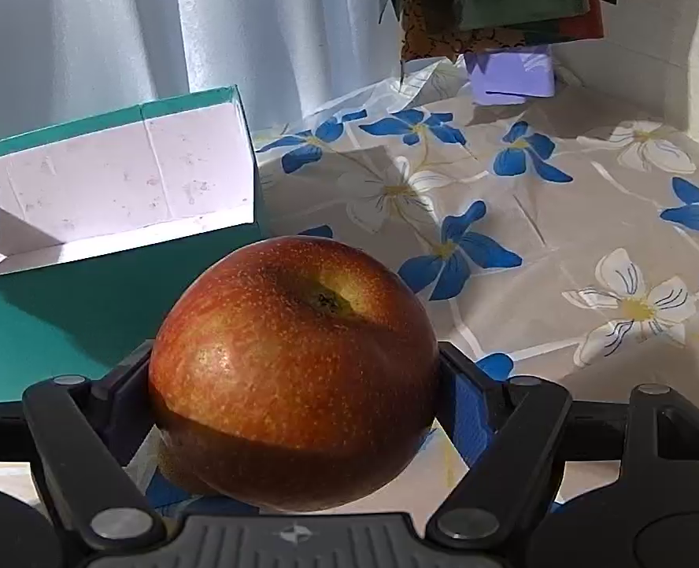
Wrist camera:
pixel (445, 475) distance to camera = 27.5 centimeters
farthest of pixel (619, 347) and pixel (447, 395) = pixel (619, 347)
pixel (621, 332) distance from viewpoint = 33.2 centimeters
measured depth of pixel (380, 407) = 10.5 centimeters
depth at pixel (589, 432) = 8.9 centimeters
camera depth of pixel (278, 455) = 10.0 centimeters
